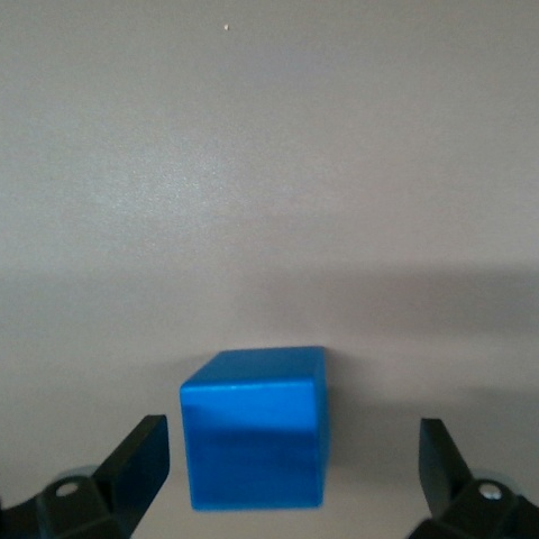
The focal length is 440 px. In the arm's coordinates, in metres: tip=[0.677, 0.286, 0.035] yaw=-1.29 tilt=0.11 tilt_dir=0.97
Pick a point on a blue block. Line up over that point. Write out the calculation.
Blue block: at (255, 427)
Spot straight below the gripper: (298, 429)
Offset right in the picture ~ -0.016 m
Offset up in the picture ~ 0.003 m
Picture right, in the arm's axes = (cos(yaw), sin(yaw)) = (cos(-1.29), sin(-1.29)) = (0.277, -0.961)
Picture up, in the arm's axes = (-sin(yaw), cos(yaw)) = (0.961, 0.277)
Move = offset right * picture right + offset up * picture up = -0.016 * (0.277, -0.961) + 0.003 * (0.961, 0.277) = (-0.002, 0.016) m
Goal = tip + move = (0.677, 0.286) + (-0.002, 0.016) = (0.675, 0.302) m
Length of the move = sqrt((-0.002)**2 + 0.016**2) = 0.016 m
Lined up to begin with (within 0.02 m)? 0.016 < 0.02, so yes
